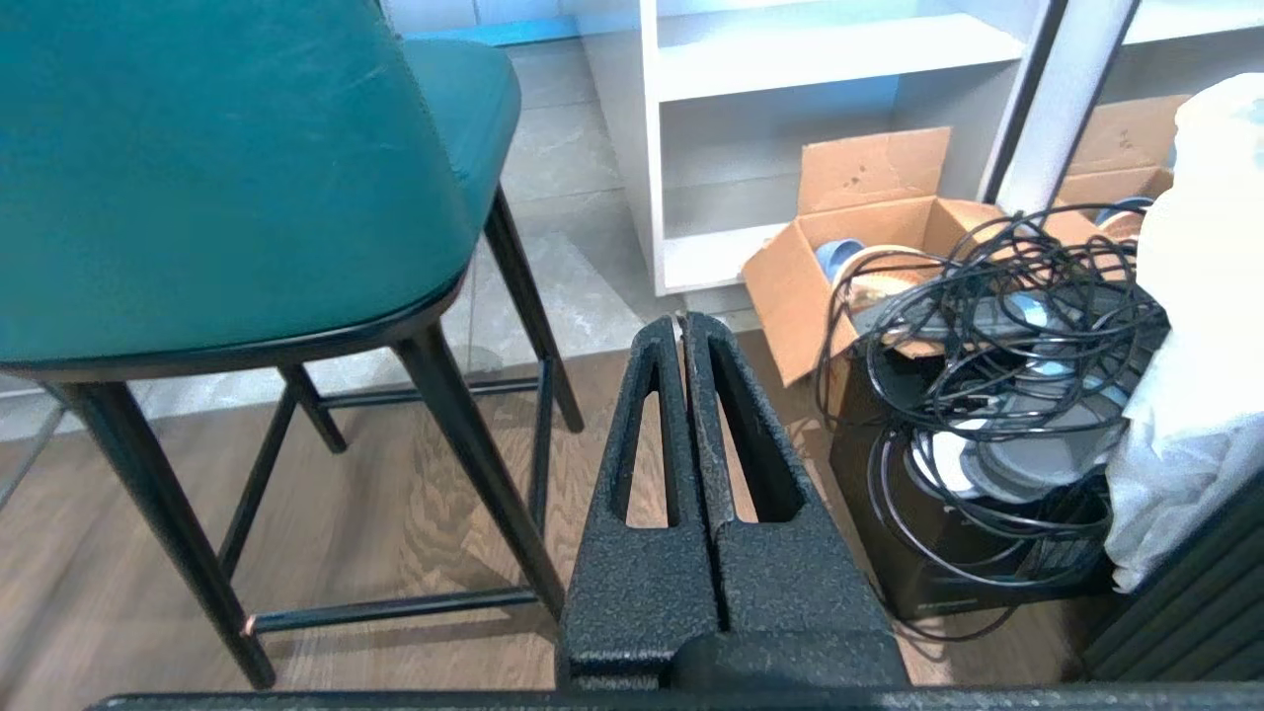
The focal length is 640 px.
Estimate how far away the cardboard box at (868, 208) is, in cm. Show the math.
Actual size ~ 39.0 cm
Opposite edges: (753, 304), (947, 143)
Size in the image = sqrt((947 - 753)**2 + (304 - 143)**2) = 252 px
Distance from the camera = focal length * actual size / size in the image = 640 * 39.0 / 252 = 99.0 cm
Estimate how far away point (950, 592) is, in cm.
72.9
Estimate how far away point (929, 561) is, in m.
0.678
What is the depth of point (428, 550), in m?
0.901
